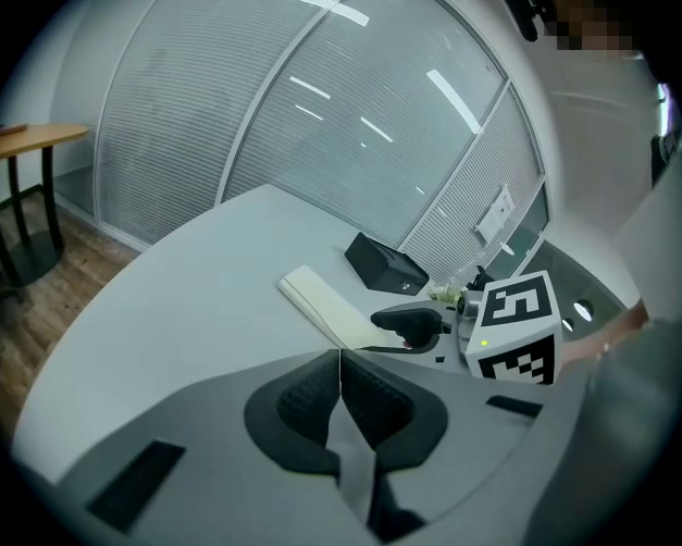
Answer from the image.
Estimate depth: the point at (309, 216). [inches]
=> 23.7 in.
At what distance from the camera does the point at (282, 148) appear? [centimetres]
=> 65.7 cm.
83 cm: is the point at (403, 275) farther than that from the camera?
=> No.
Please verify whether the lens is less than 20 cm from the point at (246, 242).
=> No.
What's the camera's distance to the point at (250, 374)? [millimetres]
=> 62 mm.
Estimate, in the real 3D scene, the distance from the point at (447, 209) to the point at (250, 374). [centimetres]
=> 136.9 cm.
